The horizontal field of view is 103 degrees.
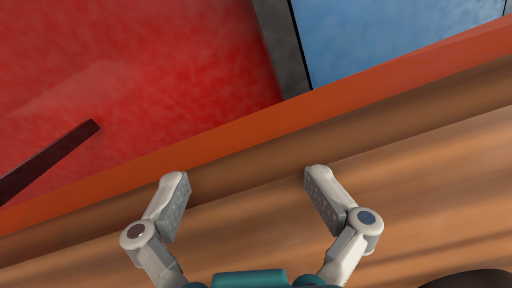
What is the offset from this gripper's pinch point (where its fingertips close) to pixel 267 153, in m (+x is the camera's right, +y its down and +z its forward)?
(0.012, -0.012, 0.025)

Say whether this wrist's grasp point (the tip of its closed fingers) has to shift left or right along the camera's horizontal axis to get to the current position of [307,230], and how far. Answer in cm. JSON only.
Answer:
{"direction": "right", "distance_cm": 4.0}

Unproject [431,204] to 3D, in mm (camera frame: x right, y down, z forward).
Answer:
(116, 40, 135)

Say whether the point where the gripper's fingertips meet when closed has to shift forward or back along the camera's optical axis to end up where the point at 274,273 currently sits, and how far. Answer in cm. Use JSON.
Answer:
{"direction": "back", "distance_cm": 6.0}

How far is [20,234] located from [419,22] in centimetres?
91.1

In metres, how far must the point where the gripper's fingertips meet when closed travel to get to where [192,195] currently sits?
0.046

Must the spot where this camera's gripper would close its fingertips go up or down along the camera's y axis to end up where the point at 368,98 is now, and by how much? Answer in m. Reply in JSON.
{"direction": "up", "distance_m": 0.056}

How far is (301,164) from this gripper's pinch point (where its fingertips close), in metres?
0.031

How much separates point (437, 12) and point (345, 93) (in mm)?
666

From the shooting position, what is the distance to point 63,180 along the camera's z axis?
117.9 cm

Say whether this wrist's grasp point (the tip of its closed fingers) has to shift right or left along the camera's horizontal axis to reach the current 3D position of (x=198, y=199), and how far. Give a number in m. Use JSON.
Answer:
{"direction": "left", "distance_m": 0.034}

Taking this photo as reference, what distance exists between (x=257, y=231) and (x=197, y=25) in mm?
867

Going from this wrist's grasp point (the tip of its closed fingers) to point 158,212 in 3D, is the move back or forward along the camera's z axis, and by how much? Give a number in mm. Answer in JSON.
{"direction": "back", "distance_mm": 28}

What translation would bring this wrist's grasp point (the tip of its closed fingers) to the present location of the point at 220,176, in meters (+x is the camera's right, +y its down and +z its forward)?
(-0.021, 0.004, 0.024)

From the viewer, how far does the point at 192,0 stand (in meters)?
0.754

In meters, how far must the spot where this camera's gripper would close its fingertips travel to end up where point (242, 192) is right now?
0.012

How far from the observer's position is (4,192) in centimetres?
61.8

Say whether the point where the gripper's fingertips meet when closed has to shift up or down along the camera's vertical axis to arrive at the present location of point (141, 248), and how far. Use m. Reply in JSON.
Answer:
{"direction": "down", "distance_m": 0.021}

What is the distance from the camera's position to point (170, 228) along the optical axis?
9.1 cm

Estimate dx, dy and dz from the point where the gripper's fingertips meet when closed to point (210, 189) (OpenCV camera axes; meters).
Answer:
(-0.027, 0.011, 0.017)
